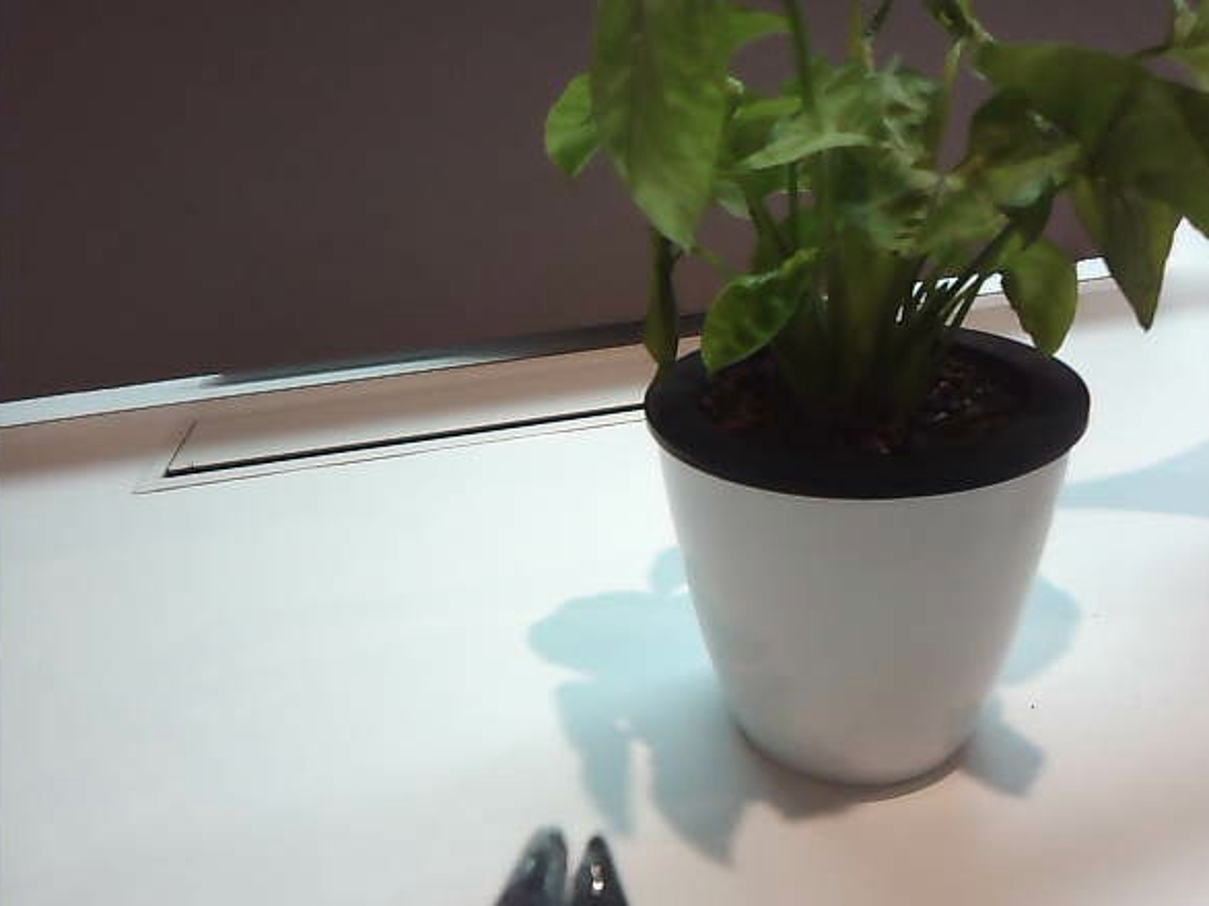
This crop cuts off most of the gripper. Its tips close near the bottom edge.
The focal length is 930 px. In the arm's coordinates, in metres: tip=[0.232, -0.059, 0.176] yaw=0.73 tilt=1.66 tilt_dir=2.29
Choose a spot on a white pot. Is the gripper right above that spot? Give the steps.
White pot: pixel (866, 598)
Spot straight below the gripper: below the image
Gap right in the image ≈ 0.059 m
Gap up in the image ≈ 0.153 m
Image right, in the arm's axes = (cos(yaw), sin(yaw)) = (cos(0.73), sin(0.73)) = (0.745, 0.667)
Image up, in the arm's axes = (-sin(yaw), cos(yaw)) = (-0.667, 0.745)
Move = gap right × image right + gap up × image up = 0.059 × (0.745, 0.667) + 0.153 × (-0.667, 0.745) = (-0.058, 0.153) m
Target = tip + move = (0.232, -0.059) + (-0.058, 0.153) = (0.174, 0.094) m
Length of the move = √((-0.058)² + 0.153²) = 0.164 m
Lined up (within 0.02 m)? 0.164 ≥ 0.02, so no
